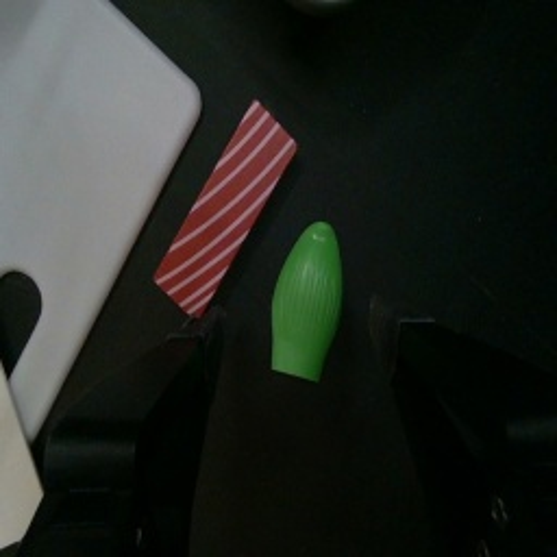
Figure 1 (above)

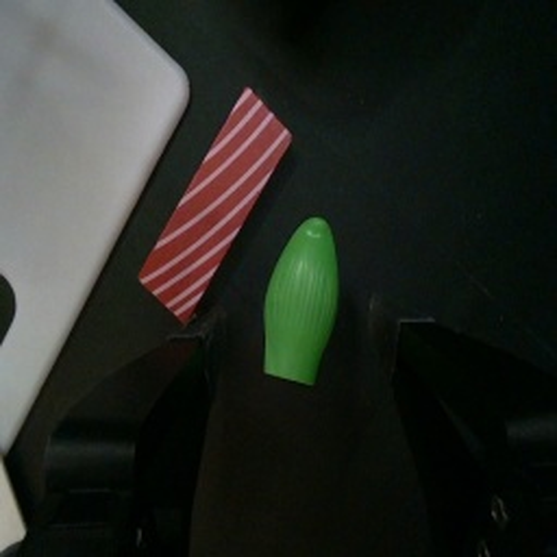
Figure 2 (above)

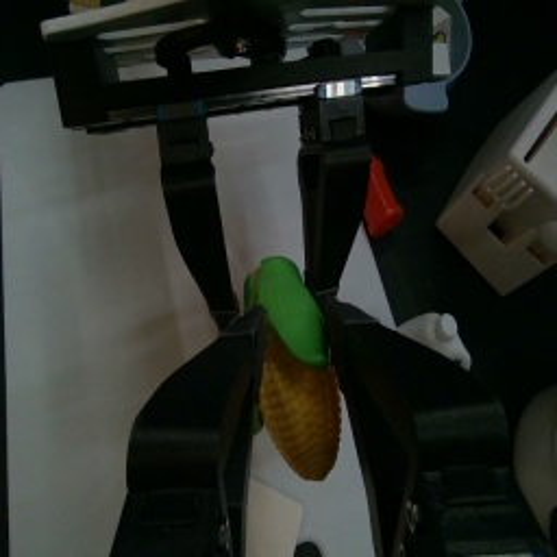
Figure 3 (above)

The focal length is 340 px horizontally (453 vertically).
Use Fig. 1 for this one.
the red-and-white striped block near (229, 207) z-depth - 15.8 centimetres
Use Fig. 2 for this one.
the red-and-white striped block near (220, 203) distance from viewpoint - 14.9 centimetres
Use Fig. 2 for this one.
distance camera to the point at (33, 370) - 14.8 centimetres
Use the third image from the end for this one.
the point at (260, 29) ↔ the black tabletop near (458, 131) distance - 10.4 centimetres
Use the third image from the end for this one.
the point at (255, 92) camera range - 16.0 centimetres
